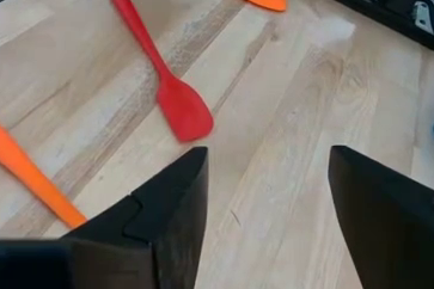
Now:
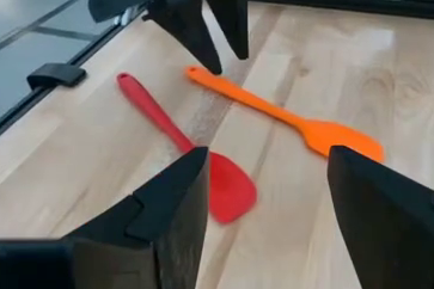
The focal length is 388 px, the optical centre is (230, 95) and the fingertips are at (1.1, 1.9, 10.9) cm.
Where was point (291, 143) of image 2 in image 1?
[249, 94]
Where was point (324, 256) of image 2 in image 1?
[253, 183]
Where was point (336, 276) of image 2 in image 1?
[257, 200]
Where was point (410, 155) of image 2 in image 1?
[336, 131]
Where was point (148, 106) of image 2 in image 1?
[135, 25]
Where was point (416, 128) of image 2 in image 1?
[347, 112]
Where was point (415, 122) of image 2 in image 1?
[348, 107]
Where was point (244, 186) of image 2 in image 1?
[204, 117]
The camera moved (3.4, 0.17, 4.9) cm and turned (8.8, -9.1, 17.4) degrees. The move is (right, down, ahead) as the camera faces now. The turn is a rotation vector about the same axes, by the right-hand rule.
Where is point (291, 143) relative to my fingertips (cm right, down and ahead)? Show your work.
In image 1: (249, 94)
Lens distortion: small
Without the rotation = (249, 94) rotated by (-8.8, 9.1, -17.4) degrees = (319, 138)
Shift in x = 319 - 291 = 28 px
Pixels from centre = 319 - 230 = 89 px
Depth = (focal length * move right - pixels from centre * move ahead) / shift = (388 * 3.4 - 89 * 4.9) / 28 = (1319.2 - 436.1) / 28 = 883.1 / 28 = 31.5 cm
Right of the camera = (x - centre x) * depth / focal length = (291 - 230) * 31.5 / 388 = 5.0 cm
Down from the camera = (y - centre y) * depth / focal length = (143 - 95) * 31.5 / 388 = 3.9 cm
From the fingertips = (right, down, depth) - fingertips = (5.0, 3.9, 31.5) - (1.1, 1.9, 10.9) = (3.9, 2.0, 20.6) cm
Between the fingers? no
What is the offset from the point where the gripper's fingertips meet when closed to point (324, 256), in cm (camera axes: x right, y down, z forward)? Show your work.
In image 1: (253, 183)
Lens distortion: small
Without the rotation = (253, 183) rotated by (-8.8, 9.1, -17.4) degrees = (355, 229)
Shift in x = 355 - 324 = 31 px
Pixels from centre = 355 - 230 = 125 px
Depth = (focal length * move right - pixels from centre * move ahead) / shift = (388 * 3.4 - 125 * 4.9) / 31 = (1319.2 - 612.5) / 31 = 706.7 / 31 = 22.8 cm
Right of the camera = (x - centre x) * depth / focal length = (324 - 230) * 22.8 / 388 = 5.5 cm
Down from the camera = (y - centre y) * depth / focal length = (256 - 95) * 22.8 / 388 = 9.5 cm
From the fingertips = (right, down, depth) - fingertips = (5.5, 9.5, 22.8) - (1.1, 1.9, 10.9) = (4.4, 7.6, 11.9) cm
Between the fingers? no
